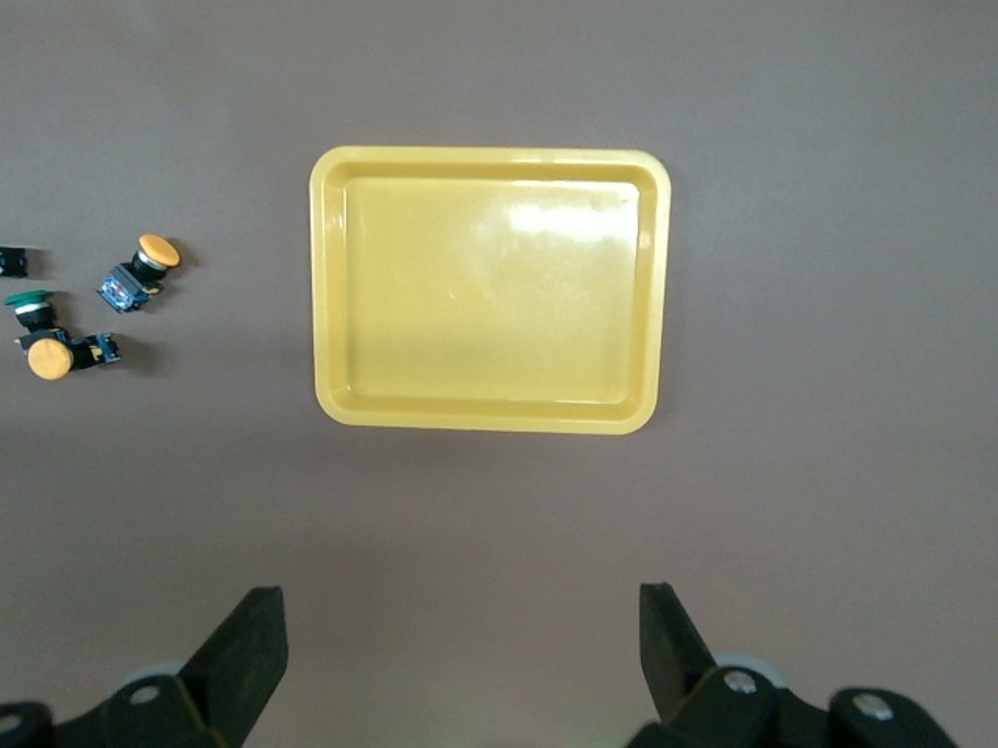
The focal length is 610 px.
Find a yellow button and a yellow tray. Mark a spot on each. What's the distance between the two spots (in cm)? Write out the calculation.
Yellow button: at (50, 359), depth: about 55.5 cm
Yellow tray: at (490, 279), depth: about 59.5 cm
Gap across the image: about 41.5 cm
Depth gap = 59.5 - 55.5 = 4.0 cm
Distance = sqrt(gap across the image^2 + depth gap^2) = sqrt(41.5^2 + 4.0^2) = 41.7 cm
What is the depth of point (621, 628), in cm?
64.7
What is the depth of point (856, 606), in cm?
62.8
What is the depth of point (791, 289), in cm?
57.8
